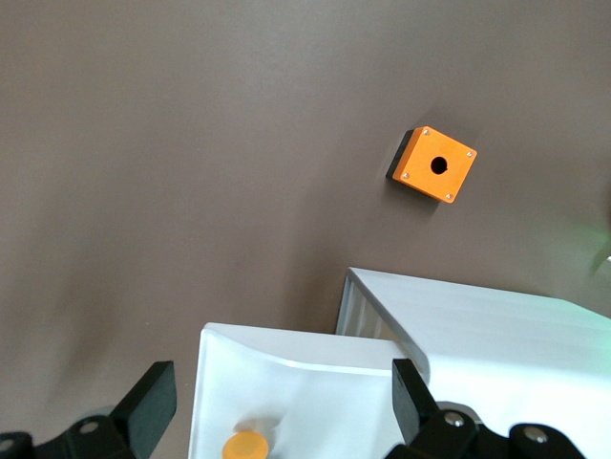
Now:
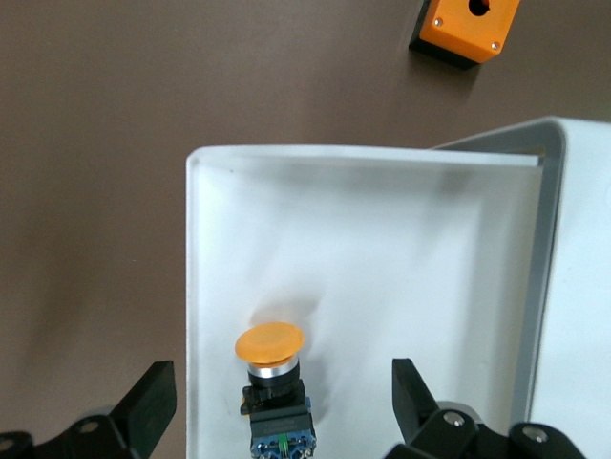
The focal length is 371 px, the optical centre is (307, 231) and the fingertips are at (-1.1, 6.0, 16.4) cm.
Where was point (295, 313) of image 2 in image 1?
[264, 425]
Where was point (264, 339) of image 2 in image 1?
[242, 450]
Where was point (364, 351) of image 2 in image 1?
[309, 453]
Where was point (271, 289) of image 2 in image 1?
[250, 410]
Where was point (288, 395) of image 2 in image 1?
out of view
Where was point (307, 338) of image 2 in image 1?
[271, 443]
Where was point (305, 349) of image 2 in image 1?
[269, 448]
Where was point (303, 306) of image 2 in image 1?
[270, 421]
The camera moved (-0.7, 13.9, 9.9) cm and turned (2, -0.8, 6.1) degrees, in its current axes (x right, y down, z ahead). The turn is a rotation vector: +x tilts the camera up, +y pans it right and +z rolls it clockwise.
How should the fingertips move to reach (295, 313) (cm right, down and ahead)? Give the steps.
Match in image 1: (264, 425)
Lens distortion: small
Corrected for the turn = (264, 425) rotated by (-2, 0.8, -6.1) degrees = (290, 445)
Parallax in y = 445 - 313 = 132 px
Pixels from centre = 445 - 231 = 214 px
Depth = (focal length × move down - pixels from centre × move ahead) / parallax = (371 × 13.9 - 214 × 9.9) / 132 = (5156.9 - 2118.6) / 132 = 3038.3 / 132 = 23.0 cm
Right of the camera = (x - centre x) × depth / focal length = (295 - 307) × 23.0 / 371 = -0.7 cm
Down from the camera = (y - centre y) × depth / focal length = (313 - 231) × 23.0 / 371 = 5.1 cm
From the fingertips = (right, down, depth) - fingertips = (-0.7, 5.1, 23.0) - (-1.1, 6.0, 16.4) = (0.4, -0.9, 6.6) cm
Between the fingers? no
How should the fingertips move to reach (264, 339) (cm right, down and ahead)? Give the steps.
Match in image 1: (242, 450)
Lens distortion: small
Corrected for the turn = (242, 450) rotated by (-2, 0.8, -6.1) degrees = (271, 473)
Parallax in y = 473 - 339 = 134 px
Pixels from centre = 473 - 231 = 242 px
Depth = (focal length × move down - pixels from centre × move ahead) / parallax = (371 × 13.9 - 242 × 9.9) / 134 = (5156.9 - 2395.8) / 134 = 2761.1 / 134 = 20.6 cm
Right of the camera = (x - centre x) × depth / focal length = (264 - 307) × 20.6 / 371 = -2.4 cm
Down from the camera = (y - centre y) × depth / focal length = (339 - 231) × 20.6 / 371 = 6.0 cm
From the fingertips = (right, down, depth) - fingertips = (-2.4, 6.0, 20.6) - (-1.1, 6.0, 16.4) = (-1.3, 0.0, 4.2) cm
Between the fingers? no
